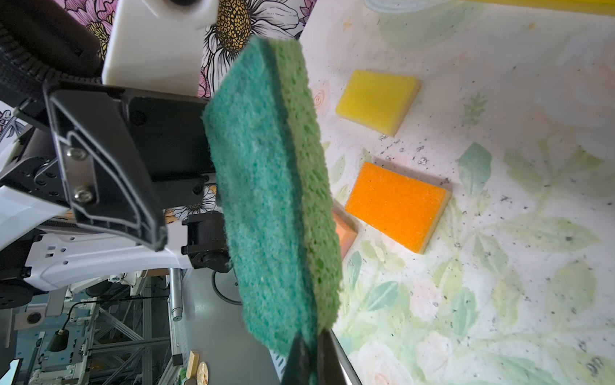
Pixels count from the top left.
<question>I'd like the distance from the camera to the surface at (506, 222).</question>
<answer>Roughly 21.9 cm</answer>
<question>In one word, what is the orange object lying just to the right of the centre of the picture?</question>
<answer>Sponge</answer>
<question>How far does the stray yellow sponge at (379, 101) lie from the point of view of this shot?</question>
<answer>Roughly 33.9 cm</answer>
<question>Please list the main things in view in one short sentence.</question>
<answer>The photo shows a green sponge, a yellow sponge, an orange sponge, a floral-patterned surface and parts of a robot.</answer>
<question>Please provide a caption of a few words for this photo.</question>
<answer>Colourful cleaning items beside robotic equipment</answer>
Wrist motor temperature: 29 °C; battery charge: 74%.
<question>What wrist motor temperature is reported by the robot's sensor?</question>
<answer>The reported wrist motor temperature is 29 °C.</answer>
